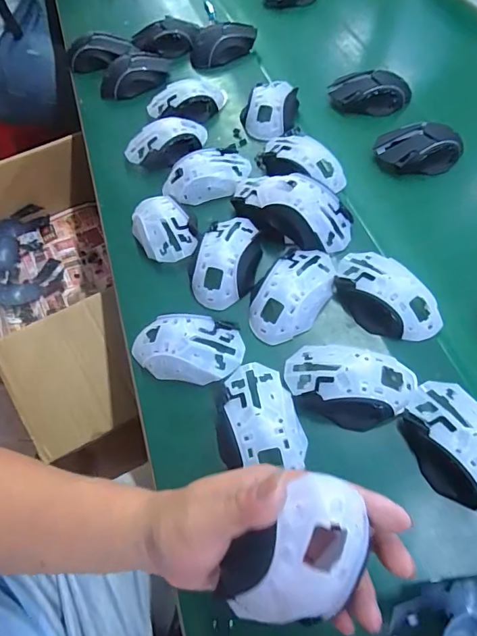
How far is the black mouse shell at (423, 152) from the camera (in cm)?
54.4
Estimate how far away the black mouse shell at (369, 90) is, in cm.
61.6
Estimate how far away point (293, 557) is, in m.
0.214
